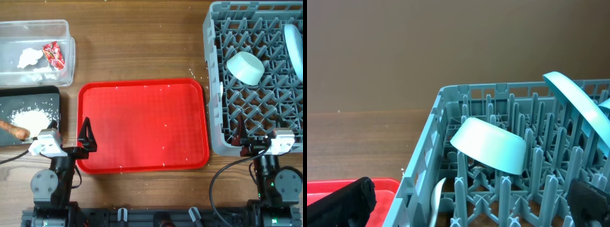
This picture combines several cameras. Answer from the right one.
> Is the white spoon at pixel (x=436, y=201) on the left or right of the gripper as seen in the photo?
Left.
> Give the along-axis distance from the fingertip plane to the white spoon at pixel (x=436, y=201). Roughly is fine.
0.12 m.
> Up or down, in the image from the gripper's camera, to point the fingers at the white spoon at pixel (x=436, y=201)?
Down.
